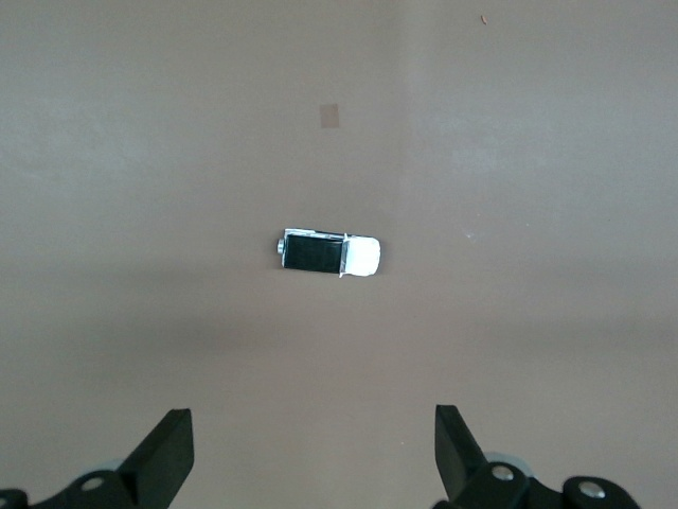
Query: Please tell me whether the spot at column 474, row 108 or the spot at column 572, row 486 is farther from the camera.
Result: the spot at column 474, row 108
Query: Please tell me whether the spot at column 67, row 428 or the spot at column 22, row 40 is farther from the camera.
Result: the spot at column 67, row 428
Query: Please tell me whether the spot at column 353, row 468 or the spot at column 148, row 136 is farther from the camera.
Result: the spot at column 353, row 468
